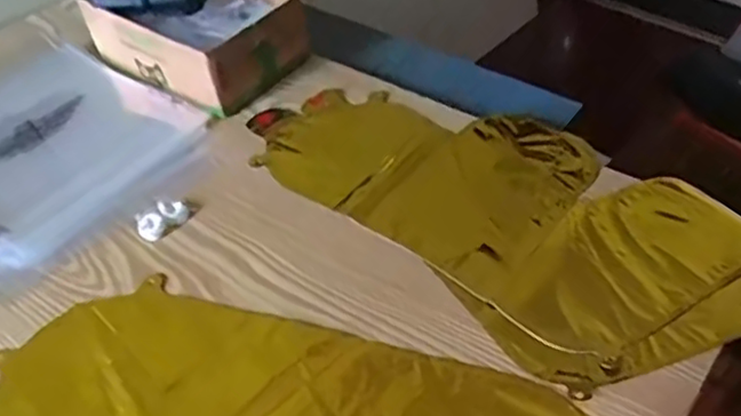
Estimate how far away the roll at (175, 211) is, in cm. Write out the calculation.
Endpoints: (158, 211), (190, 212)
Actual size ≈ 2.6 cm
Size in the image = sqrt((190 - 158)^2 + (212 - 211)^2) = 32 px
Focal length ≈ 690 px
Depth = focal length * actual size / size in the image = 690 * 2.6 / 32 = 56.1 cm
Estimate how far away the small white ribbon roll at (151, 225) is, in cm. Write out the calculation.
Endpoints: (151, 212), (151, 242)
Actual size ≈ 2.4 cm
Size in the image = 242 - 212 = 30 px
Depth = focal length * actual size / size in the image = 690 * 2.4 / 30 = 55.2 cm
